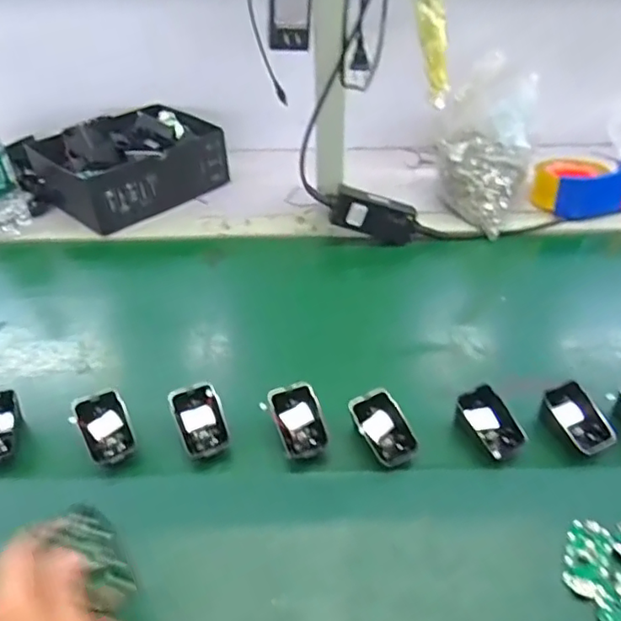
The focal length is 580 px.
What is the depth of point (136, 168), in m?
0.857
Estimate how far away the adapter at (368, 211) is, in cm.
79.3
